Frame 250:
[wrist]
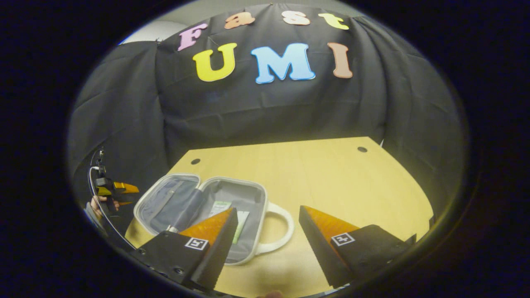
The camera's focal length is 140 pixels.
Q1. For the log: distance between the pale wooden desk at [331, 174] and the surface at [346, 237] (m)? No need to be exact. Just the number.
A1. 0.41

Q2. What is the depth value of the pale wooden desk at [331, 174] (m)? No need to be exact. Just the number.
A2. 0.43

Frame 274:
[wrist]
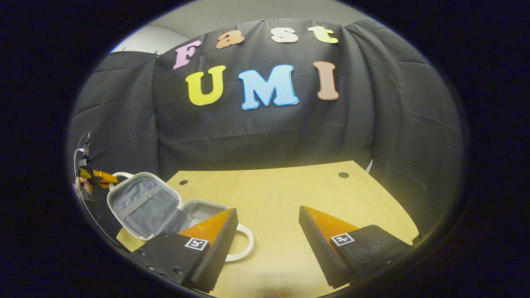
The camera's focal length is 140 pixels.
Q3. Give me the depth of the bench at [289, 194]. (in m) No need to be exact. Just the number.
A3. 0.49

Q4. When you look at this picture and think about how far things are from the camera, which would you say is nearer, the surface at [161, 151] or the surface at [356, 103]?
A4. surface at [356, 103]

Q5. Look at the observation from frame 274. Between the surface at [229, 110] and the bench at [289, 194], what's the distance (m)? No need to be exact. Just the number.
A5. 0.63

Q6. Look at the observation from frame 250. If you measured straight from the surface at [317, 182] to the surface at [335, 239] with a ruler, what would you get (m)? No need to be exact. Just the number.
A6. 0.37

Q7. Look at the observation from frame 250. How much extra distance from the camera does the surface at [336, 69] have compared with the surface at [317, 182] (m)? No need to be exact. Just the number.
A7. 0.11

